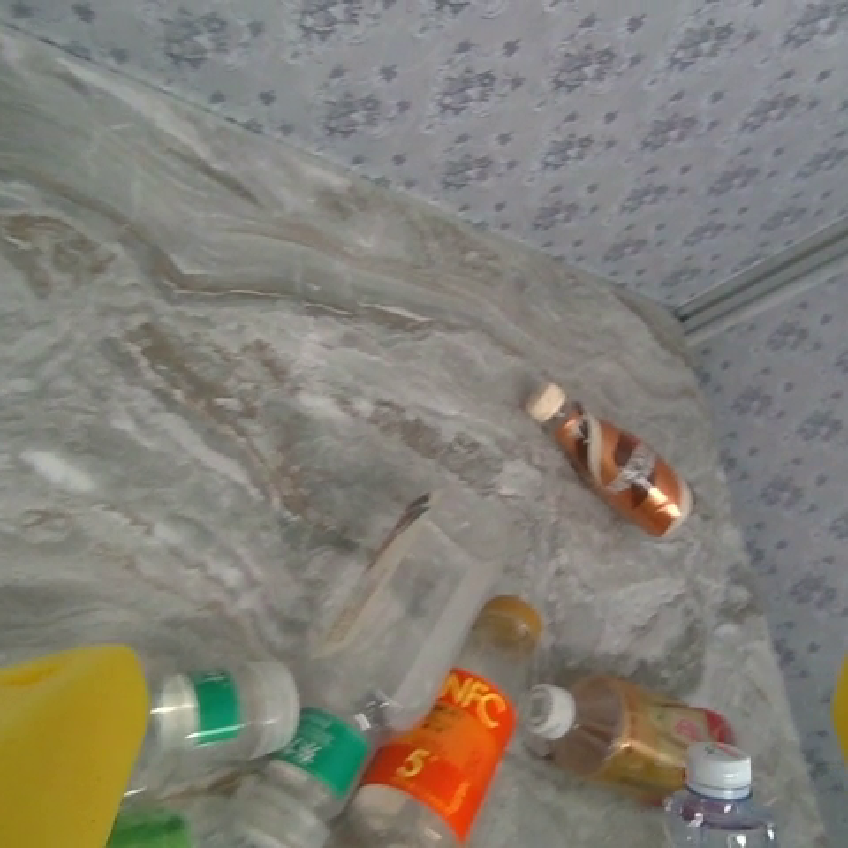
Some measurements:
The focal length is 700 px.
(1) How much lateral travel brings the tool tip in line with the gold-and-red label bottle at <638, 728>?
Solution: From here, 9.7 centimeters to the right.
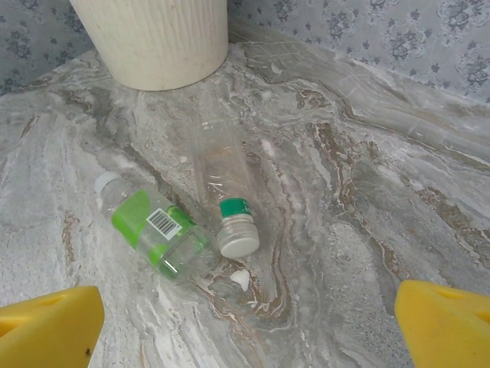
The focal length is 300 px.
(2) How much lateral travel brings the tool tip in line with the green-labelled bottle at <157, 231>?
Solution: From here, 8.1 centimeters to the left.
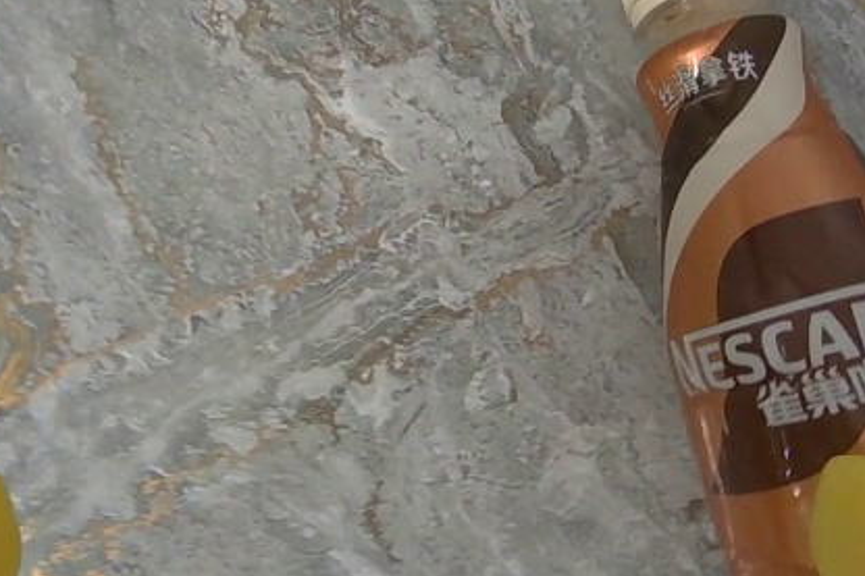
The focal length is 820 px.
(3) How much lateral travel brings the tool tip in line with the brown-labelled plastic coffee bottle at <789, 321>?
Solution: From here, 7.0 centimeters to the right.
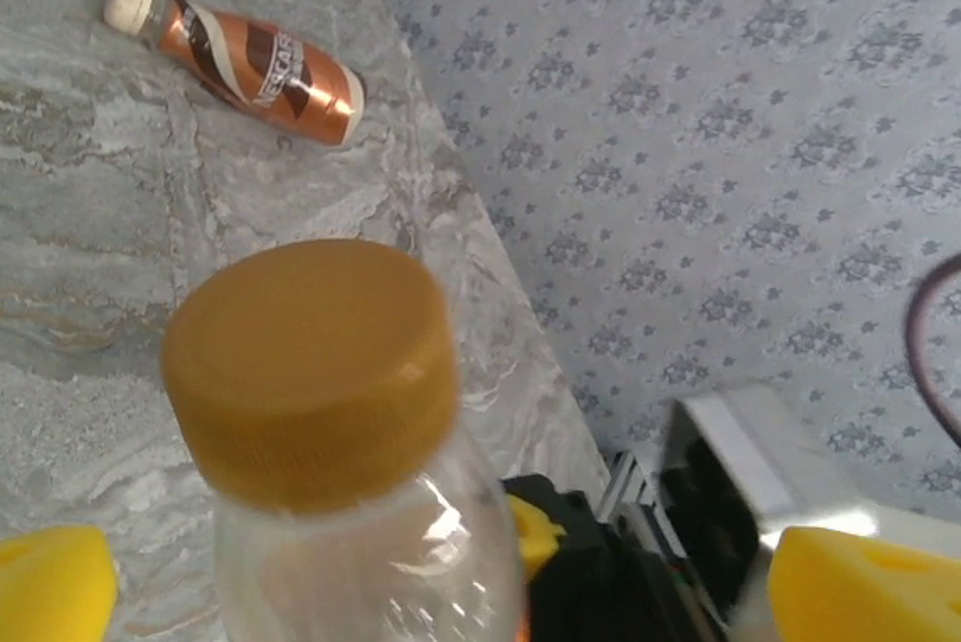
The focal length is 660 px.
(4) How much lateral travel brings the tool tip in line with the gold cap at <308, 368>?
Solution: From here, 1.6 centimeters to the left.
